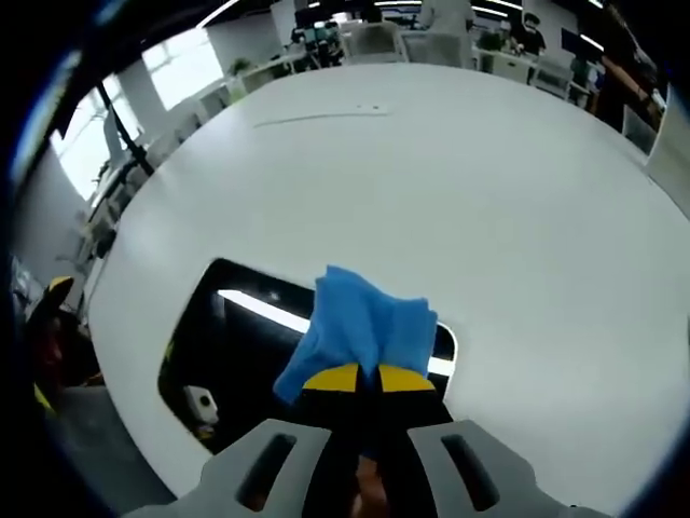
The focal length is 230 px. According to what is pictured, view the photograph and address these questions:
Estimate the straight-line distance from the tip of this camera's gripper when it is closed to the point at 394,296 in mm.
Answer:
45

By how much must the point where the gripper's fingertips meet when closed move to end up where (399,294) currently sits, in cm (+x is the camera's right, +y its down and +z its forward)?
(1.8, -3.5, 2.7)

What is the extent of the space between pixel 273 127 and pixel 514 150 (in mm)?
417

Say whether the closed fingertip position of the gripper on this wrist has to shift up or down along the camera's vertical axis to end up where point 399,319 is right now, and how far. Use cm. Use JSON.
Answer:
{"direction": "up", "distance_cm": 2.7}

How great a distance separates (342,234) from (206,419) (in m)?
0.193

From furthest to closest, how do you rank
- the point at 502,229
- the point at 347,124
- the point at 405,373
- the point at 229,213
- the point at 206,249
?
the point at 347,124 > the point at 229,213 > the point at 206,249 > the point at 502,229 > the point at 405,373

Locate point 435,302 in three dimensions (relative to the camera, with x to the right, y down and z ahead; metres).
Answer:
(0.053, 0.026, 0.148)

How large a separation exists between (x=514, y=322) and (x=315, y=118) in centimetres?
42.2

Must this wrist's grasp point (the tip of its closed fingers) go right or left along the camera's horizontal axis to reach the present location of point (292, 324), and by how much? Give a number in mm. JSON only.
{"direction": "left", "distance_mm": 56}

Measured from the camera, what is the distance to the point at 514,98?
363 mm

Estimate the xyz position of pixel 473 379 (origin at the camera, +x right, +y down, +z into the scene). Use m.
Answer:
(0.073, 0.072, 0.116)

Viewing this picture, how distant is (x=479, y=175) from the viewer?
20.8 centimetres

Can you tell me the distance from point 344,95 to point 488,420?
0.577 m

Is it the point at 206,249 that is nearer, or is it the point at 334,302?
the point at 334,302

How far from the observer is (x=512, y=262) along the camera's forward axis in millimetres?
152

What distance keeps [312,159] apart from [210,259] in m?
0.172

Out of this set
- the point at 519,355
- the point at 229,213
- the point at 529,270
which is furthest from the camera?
the point at 229,213

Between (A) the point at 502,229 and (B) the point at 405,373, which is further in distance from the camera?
(A) the point at 502,229

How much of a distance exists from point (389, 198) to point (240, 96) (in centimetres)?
400.5

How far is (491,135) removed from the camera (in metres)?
0.254

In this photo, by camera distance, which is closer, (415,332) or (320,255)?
(415,332)

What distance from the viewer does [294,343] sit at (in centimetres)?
14.2

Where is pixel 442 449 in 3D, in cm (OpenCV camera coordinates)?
(2.5, 5.4, 4.7)

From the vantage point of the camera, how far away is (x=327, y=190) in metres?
0.225

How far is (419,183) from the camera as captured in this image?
210mm

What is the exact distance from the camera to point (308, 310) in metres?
0.154

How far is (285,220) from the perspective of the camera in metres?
0.211
